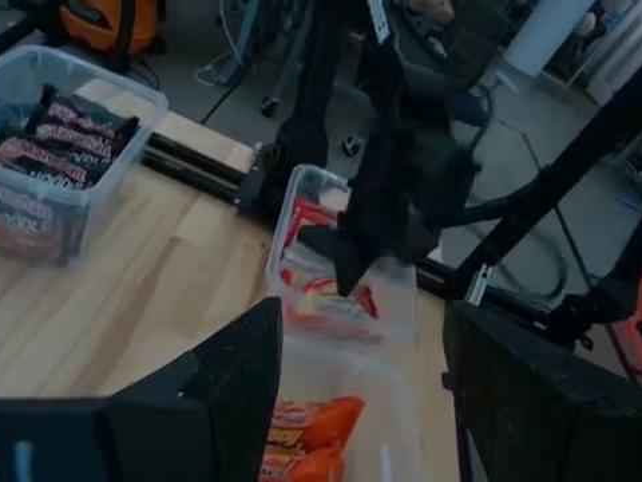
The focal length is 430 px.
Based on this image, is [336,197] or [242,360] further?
[336,197]

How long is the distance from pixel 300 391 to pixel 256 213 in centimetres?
36.1

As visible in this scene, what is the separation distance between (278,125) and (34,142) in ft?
7.297

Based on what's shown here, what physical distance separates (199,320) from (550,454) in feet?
1.768

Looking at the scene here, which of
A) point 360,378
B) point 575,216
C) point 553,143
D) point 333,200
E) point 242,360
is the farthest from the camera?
point 553,143

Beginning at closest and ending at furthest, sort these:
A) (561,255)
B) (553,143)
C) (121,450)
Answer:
(121,450) → (561,255) → (553,143)

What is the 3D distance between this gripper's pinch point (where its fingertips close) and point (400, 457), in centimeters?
38.1

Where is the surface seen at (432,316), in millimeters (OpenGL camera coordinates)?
(197, -134, -761)

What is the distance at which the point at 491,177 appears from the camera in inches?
137.39

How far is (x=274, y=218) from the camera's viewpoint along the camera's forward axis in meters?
0.740

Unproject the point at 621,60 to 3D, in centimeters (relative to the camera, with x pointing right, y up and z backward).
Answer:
(358.5, 214.8, -507.6)

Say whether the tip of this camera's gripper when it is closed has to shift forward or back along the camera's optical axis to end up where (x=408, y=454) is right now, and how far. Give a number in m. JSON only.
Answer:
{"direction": "forward", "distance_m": 0.315}

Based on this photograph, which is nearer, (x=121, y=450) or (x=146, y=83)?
(x=121, y=450)

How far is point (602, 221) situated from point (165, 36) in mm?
3964

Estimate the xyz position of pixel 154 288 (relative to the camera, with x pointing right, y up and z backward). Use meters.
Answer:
(-0.218, -0.062, -0.568)

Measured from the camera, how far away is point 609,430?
0.171ft

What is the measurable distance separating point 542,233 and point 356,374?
332.5 centimetres

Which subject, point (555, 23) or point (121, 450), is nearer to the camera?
point (121, 450)

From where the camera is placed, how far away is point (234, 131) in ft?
7.967

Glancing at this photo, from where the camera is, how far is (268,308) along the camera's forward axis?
9.7 centimetres

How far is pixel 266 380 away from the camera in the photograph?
88mm

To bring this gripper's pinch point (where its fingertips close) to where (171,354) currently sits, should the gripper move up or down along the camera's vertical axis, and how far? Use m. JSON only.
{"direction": "down", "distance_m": 0.114}

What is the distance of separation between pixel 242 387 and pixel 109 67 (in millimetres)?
2655

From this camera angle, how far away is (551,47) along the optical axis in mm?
4939

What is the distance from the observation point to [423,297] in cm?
78.6

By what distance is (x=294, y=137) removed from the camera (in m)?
0.634

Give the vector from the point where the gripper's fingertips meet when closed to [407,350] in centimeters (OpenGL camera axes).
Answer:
(12.4, -15.2, -56.9)
